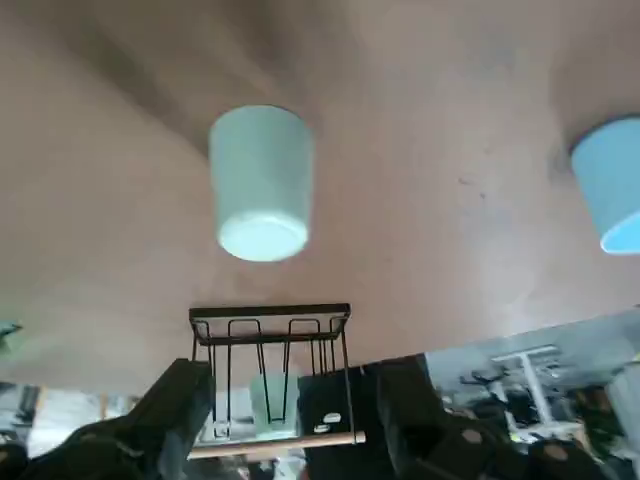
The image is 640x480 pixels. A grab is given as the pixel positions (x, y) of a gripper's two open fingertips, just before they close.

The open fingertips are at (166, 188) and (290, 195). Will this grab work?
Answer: No

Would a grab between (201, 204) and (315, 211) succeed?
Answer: Yes

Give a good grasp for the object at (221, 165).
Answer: [[197, 198], [324, 197]]

